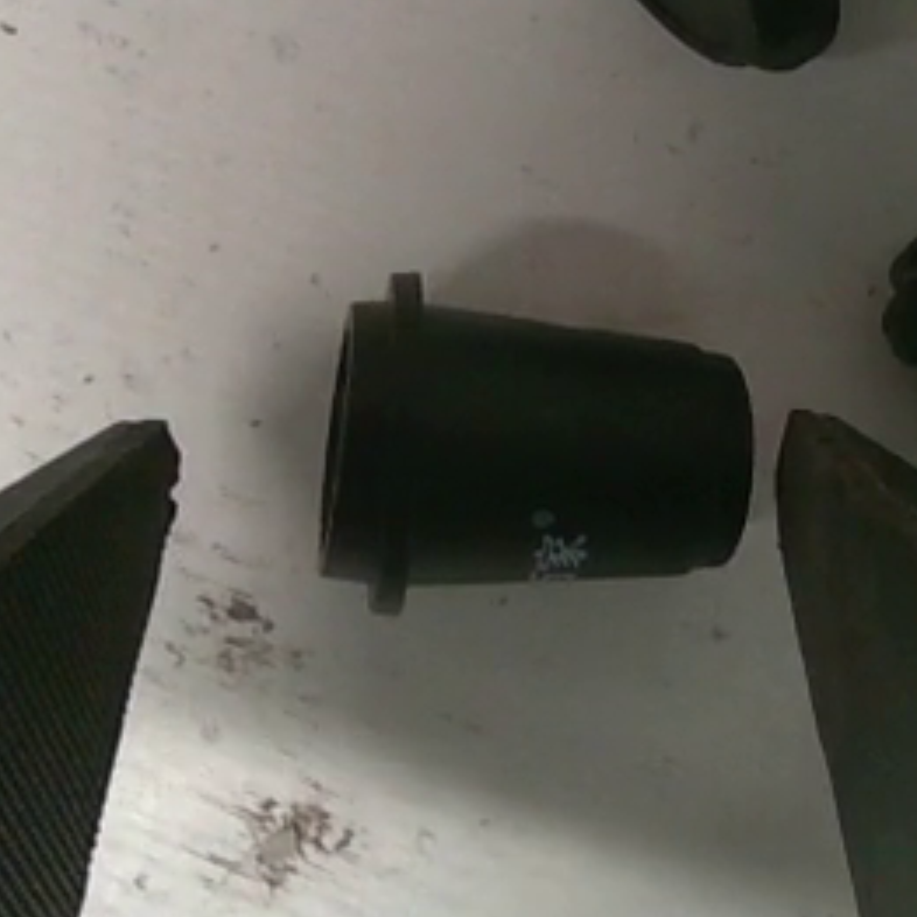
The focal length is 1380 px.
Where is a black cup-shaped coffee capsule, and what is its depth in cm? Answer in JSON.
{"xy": [502, 446], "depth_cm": 13.7}
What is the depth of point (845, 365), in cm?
16.3
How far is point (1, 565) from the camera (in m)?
0.10
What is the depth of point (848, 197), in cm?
16.4
